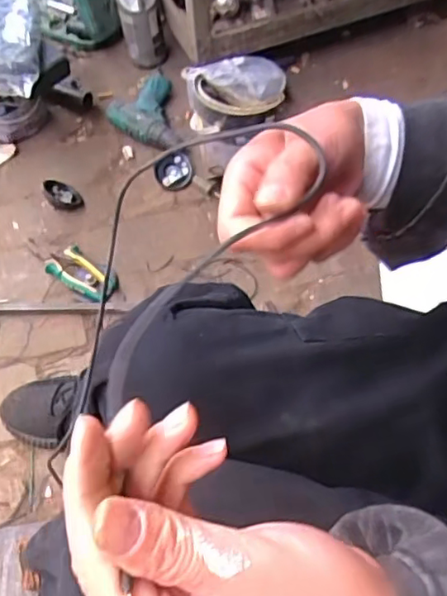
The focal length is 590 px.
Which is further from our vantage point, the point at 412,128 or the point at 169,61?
the point at 169,61

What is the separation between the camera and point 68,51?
47.43 inches

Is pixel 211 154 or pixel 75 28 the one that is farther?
pixel 75 28

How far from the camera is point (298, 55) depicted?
1.24m

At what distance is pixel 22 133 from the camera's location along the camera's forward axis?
42.58 inches

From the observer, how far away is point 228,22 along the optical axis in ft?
3.80

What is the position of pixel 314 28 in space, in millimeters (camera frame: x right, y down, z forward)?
(189, -559, 1206)

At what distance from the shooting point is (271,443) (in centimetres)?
39.1

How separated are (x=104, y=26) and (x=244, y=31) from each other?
297 millimetres

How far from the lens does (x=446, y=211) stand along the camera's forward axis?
0.39m

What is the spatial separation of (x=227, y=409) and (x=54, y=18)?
1.15 m

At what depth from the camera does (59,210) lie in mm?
1017

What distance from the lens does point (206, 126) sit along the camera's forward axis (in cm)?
100.4

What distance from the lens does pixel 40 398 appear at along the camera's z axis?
809 mm

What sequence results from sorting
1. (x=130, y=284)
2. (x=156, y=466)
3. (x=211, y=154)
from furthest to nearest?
(x=211, y=154) > (x=130, y=284) > (x=156, y=466)

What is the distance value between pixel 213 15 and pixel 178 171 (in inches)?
15.21

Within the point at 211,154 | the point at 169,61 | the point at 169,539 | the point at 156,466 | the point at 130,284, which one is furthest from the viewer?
the point at 169,61

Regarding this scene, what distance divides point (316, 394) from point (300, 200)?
16.4 centimetres

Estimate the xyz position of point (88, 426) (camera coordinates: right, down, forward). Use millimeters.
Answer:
(-44, 42, 196)

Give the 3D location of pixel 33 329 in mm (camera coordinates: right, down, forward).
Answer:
(-297, 49, 922)

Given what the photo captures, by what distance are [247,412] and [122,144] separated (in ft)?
2.72

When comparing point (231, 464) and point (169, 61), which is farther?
point (169, 61)

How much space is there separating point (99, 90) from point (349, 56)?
0.55m
